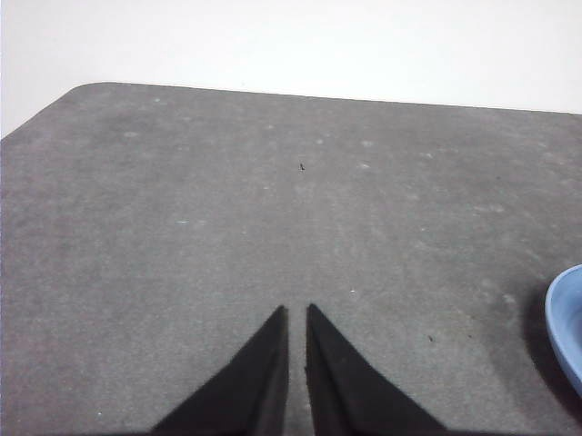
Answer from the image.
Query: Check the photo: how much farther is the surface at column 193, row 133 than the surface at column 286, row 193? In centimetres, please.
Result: 11.0
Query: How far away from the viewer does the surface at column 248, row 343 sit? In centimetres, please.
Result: 9.7
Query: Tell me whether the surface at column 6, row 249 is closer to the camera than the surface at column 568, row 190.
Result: yes
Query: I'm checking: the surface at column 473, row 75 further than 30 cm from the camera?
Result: yes
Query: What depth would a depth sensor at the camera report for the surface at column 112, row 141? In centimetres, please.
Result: 49.7
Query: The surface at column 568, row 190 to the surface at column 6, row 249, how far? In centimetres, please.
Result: 57.1
